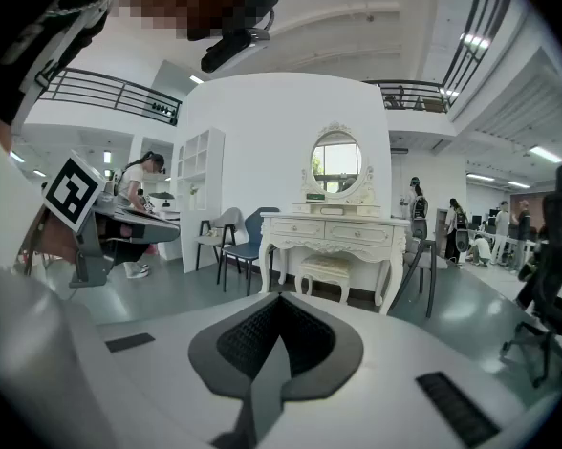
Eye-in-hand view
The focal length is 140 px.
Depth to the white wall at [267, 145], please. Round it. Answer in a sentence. In camera coordinates, the white wall at [267, 145] has a depth of 1.13 metres.
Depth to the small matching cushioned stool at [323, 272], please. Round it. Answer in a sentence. In camera coordinates, the small matching cushioned stool at [323, 272] has a depth of 0.74 metres.
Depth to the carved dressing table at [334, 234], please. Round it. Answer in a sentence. In camera coordinates, the carved dressing table at [334, 234] has a depth of 0.64 metres.
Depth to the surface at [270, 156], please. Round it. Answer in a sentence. In camera coordinates, the surface at [270, 156] has a depth of 1.13 metres.
